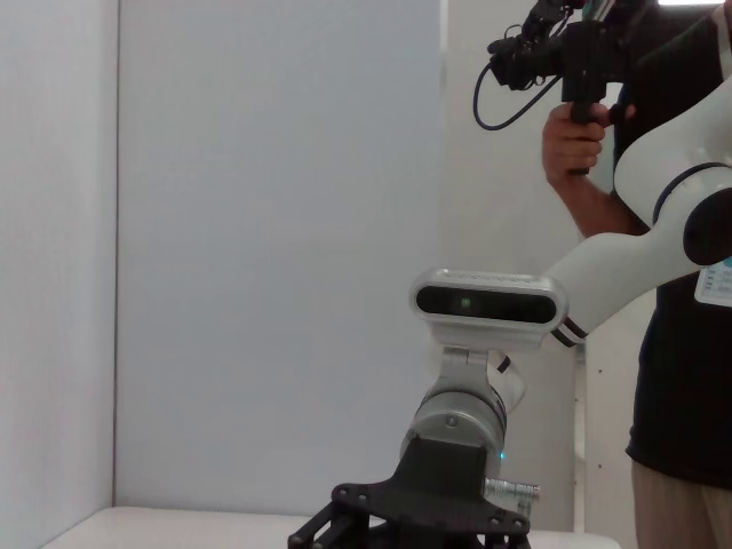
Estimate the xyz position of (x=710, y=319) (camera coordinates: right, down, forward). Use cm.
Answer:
(43.4, 5.2, 86.7)

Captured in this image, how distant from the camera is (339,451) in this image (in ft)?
2.657

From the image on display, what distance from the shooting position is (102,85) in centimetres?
81.0

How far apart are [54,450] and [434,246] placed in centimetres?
45.8

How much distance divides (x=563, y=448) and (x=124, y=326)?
4.118 feet

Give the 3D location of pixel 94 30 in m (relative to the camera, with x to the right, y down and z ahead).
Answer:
(-0.296, -0.278, 0.791)

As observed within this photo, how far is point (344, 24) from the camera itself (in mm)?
808

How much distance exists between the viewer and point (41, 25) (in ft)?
2.273

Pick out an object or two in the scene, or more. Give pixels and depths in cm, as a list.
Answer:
- person [675,379]: 90.7 cm

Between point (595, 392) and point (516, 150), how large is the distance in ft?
1.999

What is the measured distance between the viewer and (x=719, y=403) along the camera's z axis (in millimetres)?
864

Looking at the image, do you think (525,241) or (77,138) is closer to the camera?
(77,138)

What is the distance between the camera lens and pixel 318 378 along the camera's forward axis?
2.668 feet

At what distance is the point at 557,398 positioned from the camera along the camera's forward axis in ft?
5.712

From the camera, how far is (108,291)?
828 mm

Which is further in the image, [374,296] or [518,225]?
[518,225]

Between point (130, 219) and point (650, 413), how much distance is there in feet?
2.353
